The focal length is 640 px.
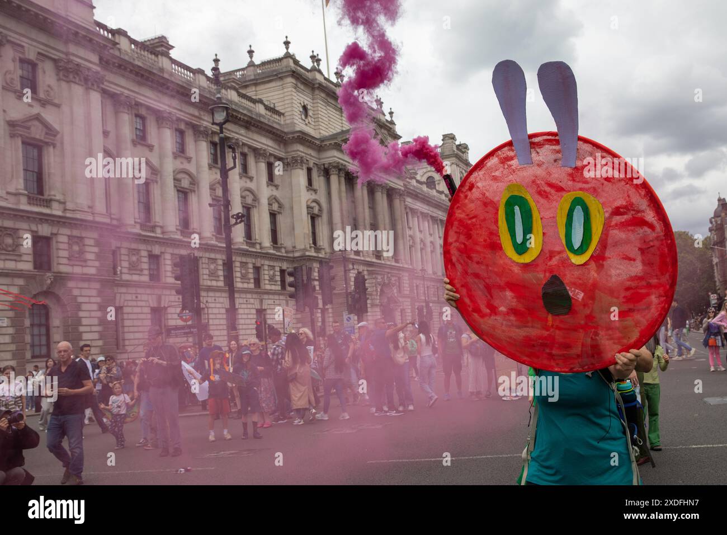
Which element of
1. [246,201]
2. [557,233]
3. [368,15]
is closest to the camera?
[557,233]

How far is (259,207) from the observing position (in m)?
16.4

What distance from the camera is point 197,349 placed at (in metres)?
12.1

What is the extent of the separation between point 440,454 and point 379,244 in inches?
585

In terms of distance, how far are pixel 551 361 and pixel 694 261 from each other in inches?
3392

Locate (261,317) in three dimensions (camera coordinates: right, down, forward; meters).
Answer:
(-2.89, 1.42, 18.08)

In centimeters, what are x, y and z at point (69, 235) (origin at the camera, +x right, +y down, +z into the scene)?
(-324, -35, 703)

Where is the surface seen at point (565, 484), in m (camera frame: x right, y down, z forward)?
(0.91, 0.98, 2.89)

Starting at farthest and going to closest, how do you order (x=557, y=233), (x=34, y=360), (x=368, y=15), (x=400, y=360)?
(x=400, y=360)
(x=34, y=360)
(x=368, y=15)
(x=557, y=233)

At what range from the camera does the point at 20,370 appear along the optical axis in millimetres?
7477

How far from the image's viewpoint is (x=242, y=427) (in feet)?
32.8

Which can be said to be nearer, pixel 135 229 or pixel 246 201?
pixel 135 229

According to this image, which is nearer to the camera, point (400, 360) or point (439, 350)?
point (400, 360)

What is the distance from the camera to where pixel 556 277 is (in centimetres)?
258

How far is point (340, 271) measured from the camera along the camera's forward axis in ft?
66.4

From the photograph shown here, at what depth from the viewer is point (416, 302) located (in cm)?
1591

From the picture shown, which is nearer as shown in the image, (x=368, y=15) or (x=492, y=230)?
(x=492, y=230)

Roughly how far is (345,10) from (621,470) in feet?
10.8

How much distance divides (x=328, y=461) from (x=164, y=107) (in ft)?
26.9

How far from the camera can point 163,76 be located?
12.3 metres

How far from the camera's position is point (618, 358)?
246 cm

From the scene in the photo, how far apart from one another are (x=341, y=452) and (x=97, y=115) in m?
5.53

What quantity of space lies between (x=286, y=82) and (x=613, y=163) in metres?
13.9
